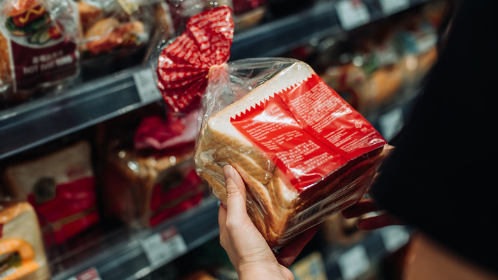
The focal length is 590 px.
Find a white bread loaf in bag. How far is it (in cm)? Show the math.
Position in the image: (264, 165)
Opposite edges: (213, 75), (327, 217)
Size in pixels = √((327 − 213)² + (217 − 75)²) = 182 px
Actual size ≈ 17.1 cm
Depth = focal length × actual size ÷ size in pixels = 590 × 17.1 ÷ 182 = 55.4 cm
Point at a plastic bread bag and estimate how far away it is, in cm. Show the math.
Position in the image: (268, 130)
Opposite edges: (176, 39), (350, 204)
Size in pixels = √((350 − 176)² + (204 − 39)²) = 240 px
Actual size ≈ 22.8 cm
Depth = focal length × actual size ÷ size in pixels = 590 × 22.8 ÷ 240 = 56.0 cm
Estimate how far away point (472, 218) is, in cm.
42.2
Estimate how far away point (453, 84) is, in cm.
41.8
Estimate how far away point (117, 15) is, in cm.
71.8
